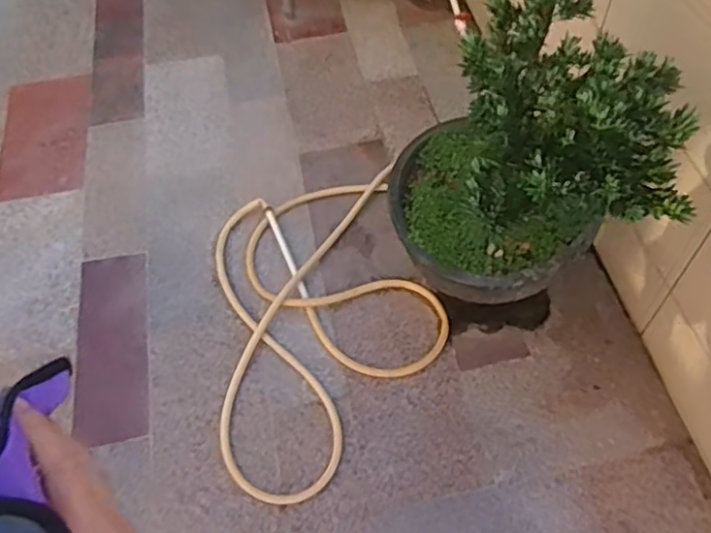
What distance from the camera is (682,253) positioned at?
146.4 cm

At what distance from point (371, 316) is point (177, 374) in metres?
0.540

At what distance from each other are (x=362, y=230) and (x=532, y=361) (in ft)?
2.076

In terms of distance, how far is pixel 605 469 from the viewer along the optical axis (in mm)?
1539

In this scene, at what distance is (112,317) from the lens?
179.2 cm

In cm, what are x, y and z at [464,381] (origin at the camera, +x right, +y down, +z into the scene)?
(28.1, 29.7, 166.8)

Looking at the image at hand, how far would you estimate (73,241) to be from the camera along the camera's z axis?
1.940 metres

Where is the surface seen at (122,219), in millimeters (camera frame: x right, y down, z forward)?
(-718, -145, 1992)

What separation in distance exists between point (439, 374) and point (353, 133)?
3.118ft

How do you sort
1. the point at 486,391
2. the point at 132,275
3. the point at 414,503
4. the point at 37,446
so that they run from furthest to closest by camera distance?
the point at 132,275
the point at 486,391
the point at 414,503
the point at 37,446

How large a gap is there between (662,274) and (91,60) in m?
2.158

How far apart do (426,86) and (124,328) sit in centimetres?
134.1

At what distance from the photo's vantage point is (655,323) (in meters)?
1.633

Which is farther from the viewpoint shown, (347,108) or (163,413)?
(347,108)

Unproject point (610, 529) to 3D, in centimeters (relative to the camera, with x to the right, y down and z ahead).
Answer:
(57.8, 59.6, 146.4)

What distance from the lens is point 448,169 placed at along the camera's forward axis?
1.654 meters

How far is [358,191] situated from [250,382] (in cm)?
71.4

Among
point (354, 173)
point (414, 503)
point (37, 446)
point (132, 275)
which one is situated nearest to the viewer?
point (37, 446)

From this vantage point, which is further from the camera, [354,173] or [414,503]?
[354,173]

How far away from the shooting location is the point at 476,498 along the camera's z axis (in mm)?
1502

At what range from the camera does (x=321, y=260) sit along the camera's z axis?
189.0 cm

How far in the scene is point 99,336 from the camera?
1.755m
